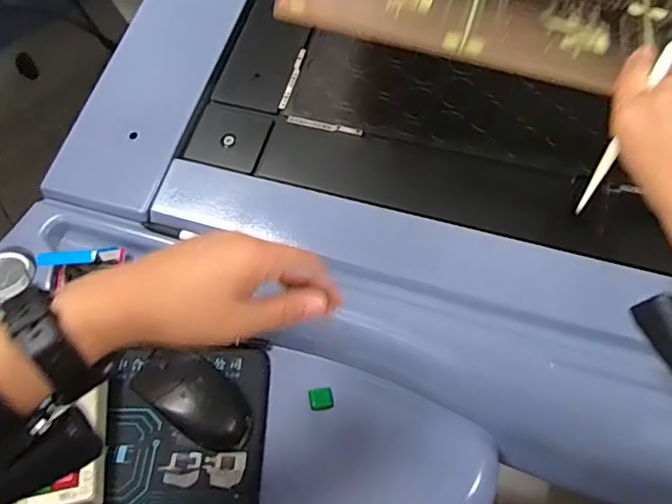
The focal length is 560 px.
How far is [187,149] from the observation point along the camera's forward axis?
0.576m

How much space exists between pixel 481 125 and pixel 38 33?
87.0 centimetres

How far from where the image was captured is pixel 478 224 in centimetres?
53.1

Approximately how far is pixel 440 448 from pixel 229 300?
0.269m

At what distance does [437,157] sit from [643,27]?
0.209m

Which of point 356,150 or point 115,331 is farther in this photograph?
point 356,150

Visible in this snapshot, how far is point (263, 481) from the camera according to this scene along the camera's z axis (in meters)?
0.457

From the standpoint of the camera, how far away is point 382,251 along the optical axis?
54.8 cm

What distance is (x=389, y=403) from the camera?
50.7cm

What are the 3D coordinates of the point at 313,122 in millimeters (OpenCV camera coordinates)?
(-23, -132, 575)

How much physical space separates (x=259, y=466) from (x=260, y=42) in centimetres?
43.6

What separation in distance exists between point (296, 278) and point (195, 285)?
0.063 metres

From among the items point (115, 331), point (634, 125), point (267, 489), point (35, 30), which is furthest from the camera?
point (35, 30)

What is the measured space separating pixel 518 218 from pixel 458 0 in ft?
0.665

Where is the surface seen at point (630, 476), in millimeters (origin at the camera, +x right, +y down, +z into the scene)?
(237, 180, 453)

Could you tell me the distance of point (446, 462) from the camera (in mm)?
478

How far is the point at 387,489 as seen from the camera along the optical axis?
0.465 meters

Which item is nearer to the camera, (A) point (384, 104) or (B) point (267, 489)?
(B) point (267, 489)

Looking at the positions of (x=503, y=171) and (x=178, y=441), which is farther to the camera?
(x=503, y=171)

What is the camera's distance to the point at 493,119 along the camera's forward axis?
21.85 inches

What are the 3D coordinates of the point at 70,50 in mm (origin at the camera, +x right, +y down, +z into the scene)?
(-513, -389, 1088)

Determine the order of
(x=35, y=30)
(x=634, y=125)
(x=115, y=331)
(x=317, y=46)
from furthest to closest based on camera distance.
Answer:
(x=35, y=30) > (x=317, y=46) > (x=634, y=125) > (x=115, y=331)

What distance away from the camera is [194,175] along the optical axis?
1.855ft
